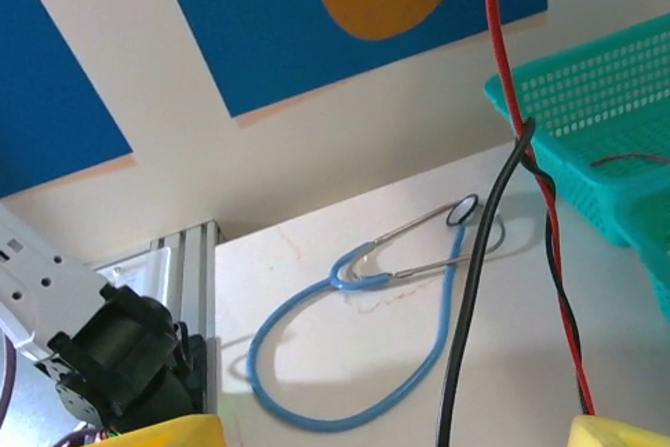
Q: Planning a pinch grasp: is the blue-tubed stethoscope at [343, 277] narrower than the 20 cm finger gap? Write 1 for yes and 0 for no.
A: 0
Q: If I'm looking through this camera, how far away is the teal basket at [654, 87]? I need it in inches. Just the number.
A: 26.0
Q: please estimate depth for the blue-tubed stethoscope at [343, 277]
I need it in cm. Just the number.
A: 57.7
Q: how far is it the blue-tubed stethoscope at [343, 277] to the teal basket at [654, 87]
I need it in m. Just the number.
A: 0.445
